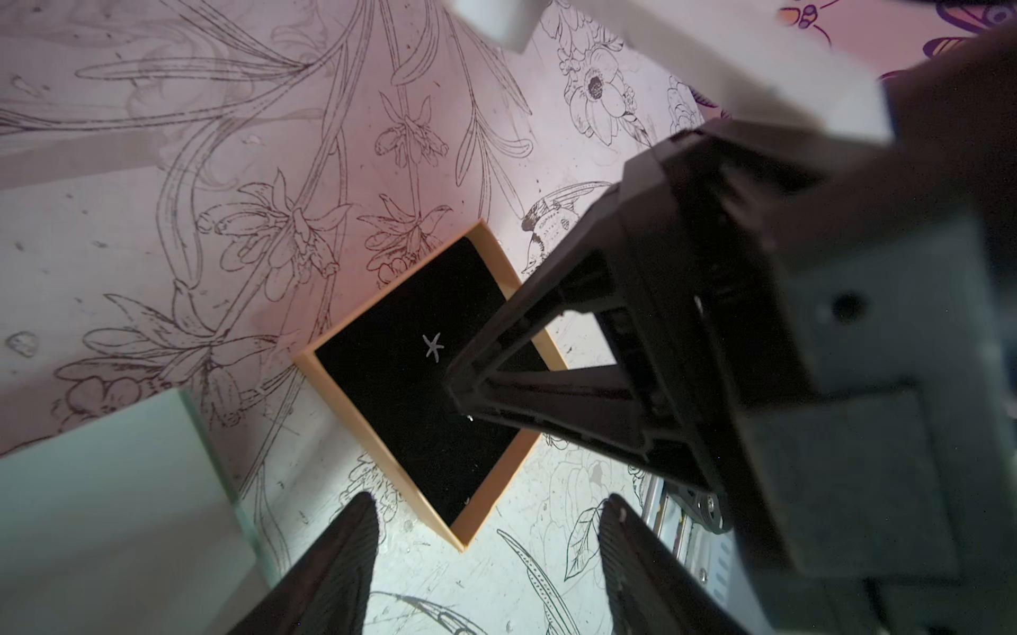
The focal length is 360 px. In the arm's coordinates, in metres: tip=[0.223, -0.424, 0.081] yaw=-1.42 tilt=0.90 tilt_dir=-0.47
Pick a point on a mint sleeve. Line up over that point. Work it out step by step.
Mint sleeve: at (109, 496)
Spot straight below the gripper: (414, 481)
Offset right in the picture ≈ -0.080 m
Offset up in the picture ≈ 0.008 m, ignoring height (the point only appears below the landing spot because of the viewpoint)
Picture right, in the arm's axes = (cos(yaw), sin(yaw)) = (cos(-1.42), sin(-1.42)) = (0.150, -0.989)
Picture up, in the arm's axes = (-sin(yaw), cos(yaw)) = (0.989, 0.150)
Move = offset right × picture right + offset up × picture up = -0.080 × (0.150, -0.989) + 0.008 × (0.989, 0.150) = (-0.004, 0.080) m
New position = tip + move = (0.223, -0.424) + (-0.004, 0.080) = (0.219, -0.344) m
Length of the move = √((-0.004)² + 0.080²) = 0.080 m
Lined up to begin with (within 0.02 m)? 0.080 ≥ 0.02, so no
